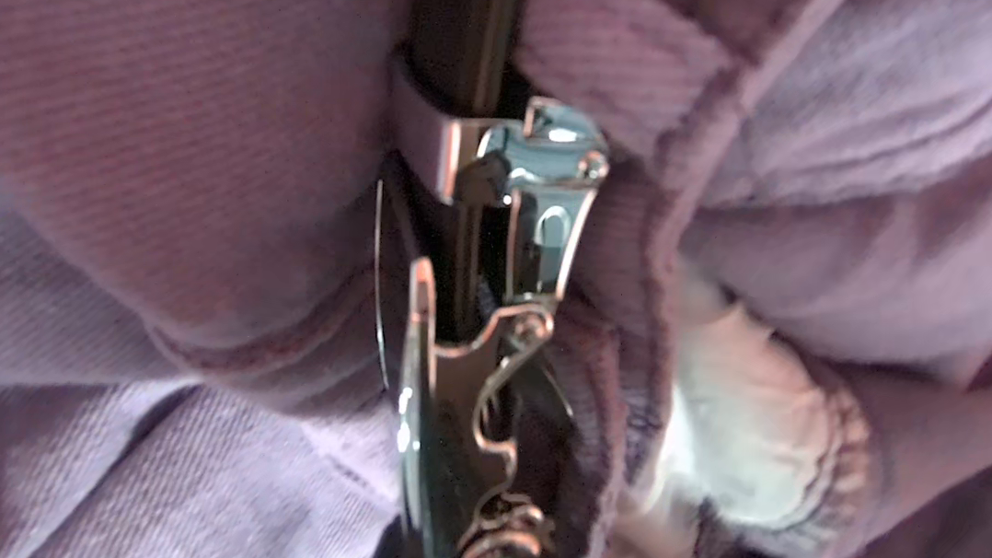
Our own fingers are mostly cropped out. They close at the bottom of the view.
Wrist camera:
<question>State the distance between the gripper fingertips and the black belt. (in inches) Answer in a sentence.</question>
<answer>That's about 2.0 inches.</answer>
